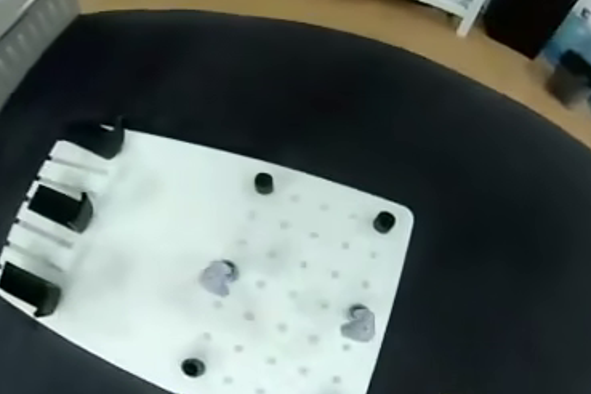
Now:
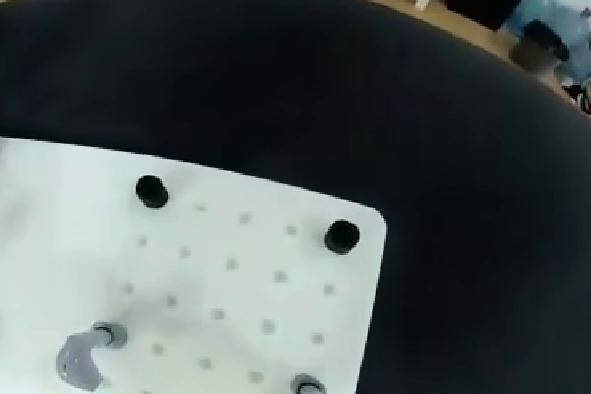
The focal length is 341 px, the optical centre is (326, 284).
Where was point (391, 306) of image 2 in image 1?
[414, 271]
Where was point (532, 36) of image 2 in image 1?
[567, 65]
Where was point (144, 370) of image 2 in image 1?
[249, 297]
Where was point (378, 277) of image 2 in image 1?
[406, 250]
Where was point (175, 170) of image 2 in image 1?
[277, 171]
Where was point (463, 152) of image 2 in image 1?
[472, 173]
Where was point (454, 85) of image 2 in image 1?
[469, 123]
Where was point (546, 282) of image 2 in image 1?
[532, 269]
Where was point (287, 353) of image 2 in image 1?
[346, 291]
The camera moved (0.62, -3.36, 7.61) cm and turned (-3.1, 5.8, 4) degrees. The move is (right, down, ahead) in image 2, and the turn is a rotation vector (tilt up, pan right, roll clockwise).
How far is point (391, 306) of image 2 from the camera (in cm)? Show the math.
Match in image 1: (414, 271)
Lens distortion: small
With the camera's turn undone = (414, 271) rotated by (3.1, -5.8, -4) degrees = (377, 248)
Parallax in y = 248 - 306 = -58 px
Pixels from centre = 248 - 284 = -36 px
Depth = (focal length · move down - pixels from centre · move ahead) / parallax = (341 · (-3.36) - (-36) · 7.61) / (-58) = (-1145.76 - (-273.96)) / (-58) = -871.8 / (-58) = 15.0 cm
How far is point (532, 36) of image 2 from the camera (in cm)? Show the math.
Match in image 1: (567, 65)
Lens distortion: too large to triangulate
Estimated depth ≈ 114.8 cm
